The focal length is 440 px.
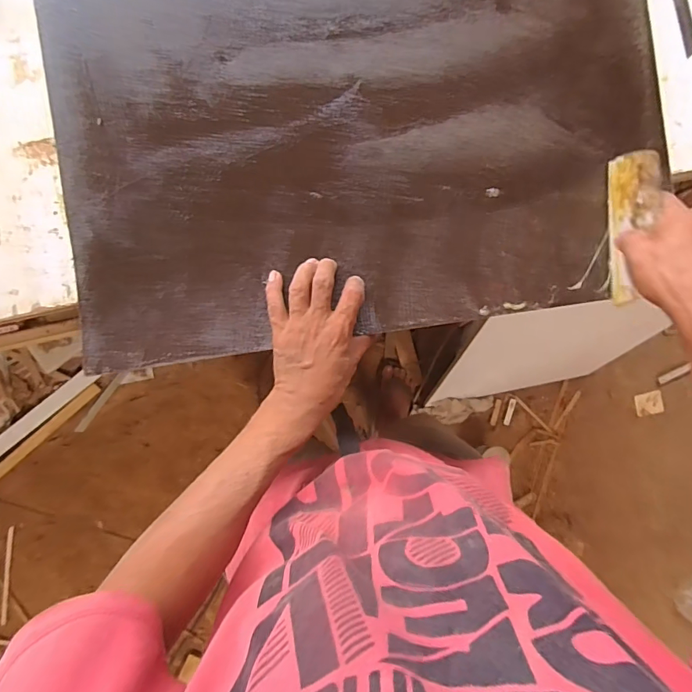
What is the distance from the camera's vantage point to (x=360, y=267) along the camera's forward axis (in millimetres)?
447

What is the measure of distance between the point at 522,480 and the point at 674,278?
118.1cm

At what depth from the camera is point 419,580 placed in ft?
0.909

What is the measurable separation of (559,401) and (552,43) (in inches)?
45.27

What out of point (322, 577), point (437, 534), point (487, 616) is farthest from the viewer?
point (437, 534)

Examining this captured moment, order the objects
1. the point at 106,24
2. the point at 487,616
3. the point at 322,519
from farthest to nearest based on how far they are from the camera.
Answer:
1. the point at 106,24
2. the point at 322,519
3. the point at 487,616

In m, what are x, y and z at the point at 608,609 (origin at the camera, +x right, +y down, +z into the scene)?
(0.162, 0.163, 0.289)

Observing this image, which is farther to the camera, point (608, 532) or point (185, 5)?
point (608, 532)

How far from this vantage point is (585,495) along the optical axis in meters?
1.383

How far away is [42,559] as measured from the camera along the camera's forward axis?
4.005 ft

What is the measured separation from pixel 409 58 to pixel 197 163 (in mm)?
236

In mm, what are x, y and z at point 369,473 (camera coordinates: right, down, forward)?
(19, 109, 388)

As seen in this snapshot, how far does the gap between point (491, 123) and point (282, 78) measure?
214 mm

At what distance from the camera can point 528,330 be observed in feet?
4.182

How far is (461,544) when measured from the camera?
0.989 feet

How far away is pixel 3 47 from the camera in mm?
433

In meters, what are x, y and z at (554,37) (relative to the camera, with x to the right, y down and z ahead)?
(0.208, -0.311, 0.445)

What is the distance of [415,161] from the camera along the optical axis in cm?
44.7

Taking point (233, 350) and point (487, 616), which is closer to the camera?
point (487, 616)

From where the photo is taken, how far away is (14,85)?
0.434m

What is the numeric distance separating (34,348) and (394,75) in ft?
3.584

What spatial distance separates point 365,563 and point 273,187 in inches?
13.26

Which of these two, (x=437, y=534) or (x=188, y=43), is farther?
(x=188, y=43)
